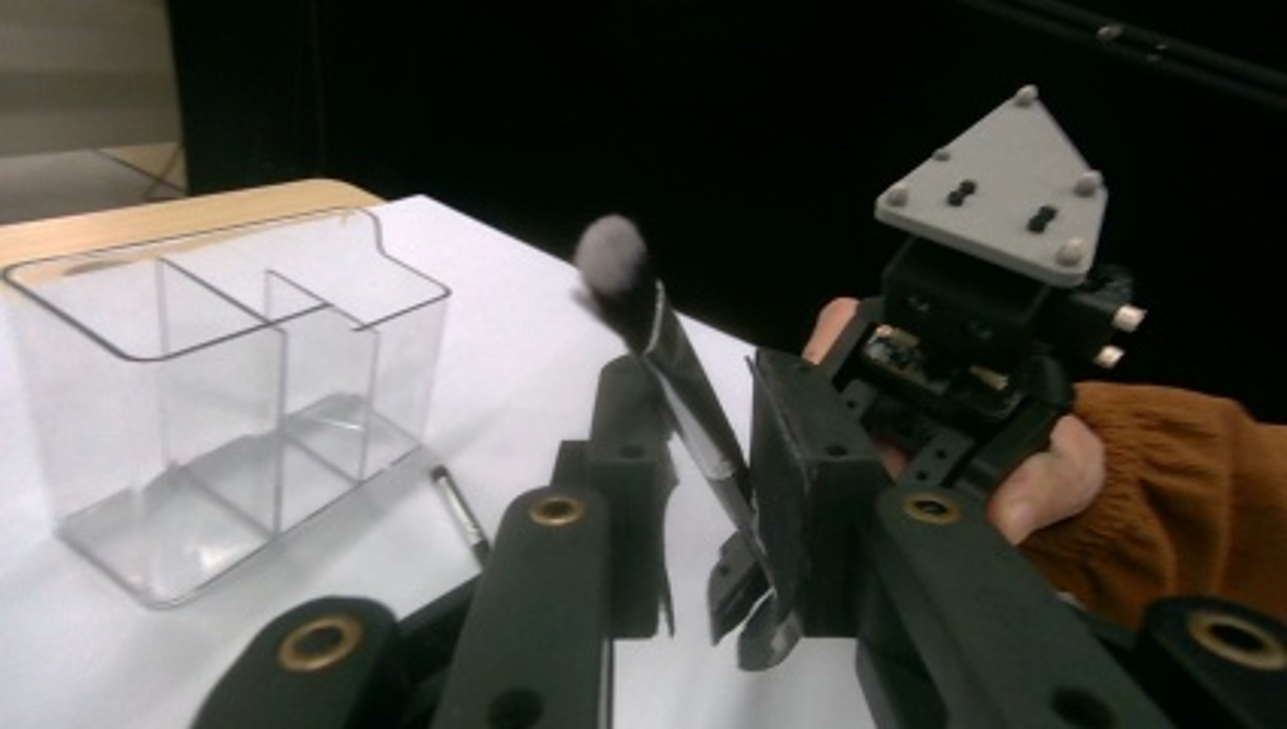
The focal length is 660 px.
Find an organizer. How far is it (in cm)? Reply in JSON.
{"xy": [229, 347], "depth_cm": 18.7}
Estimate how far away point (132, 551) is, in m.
0.210
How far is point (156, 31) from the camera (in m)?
1.343
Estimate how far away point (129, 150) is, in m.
1.797
